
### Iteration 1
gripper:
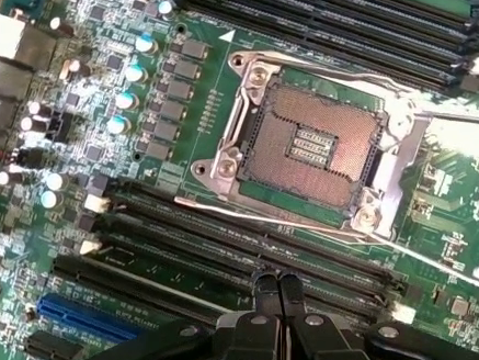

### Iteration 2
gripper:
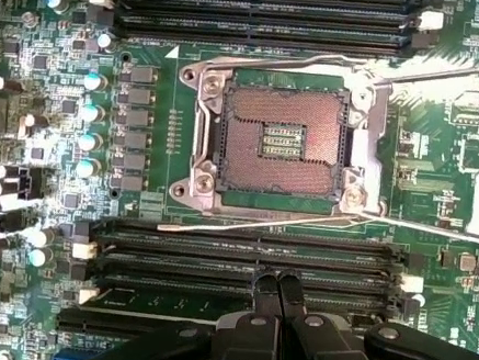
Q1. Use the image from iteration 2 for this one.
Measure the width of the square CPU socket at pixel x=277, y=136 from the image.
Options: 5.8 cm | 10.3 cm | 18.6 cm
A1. 5.8 cm

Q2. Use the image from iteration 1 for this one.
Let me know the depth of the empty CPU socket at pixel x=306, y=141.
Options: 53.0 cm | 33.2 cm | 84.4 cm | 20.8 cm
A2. 20.8 cm

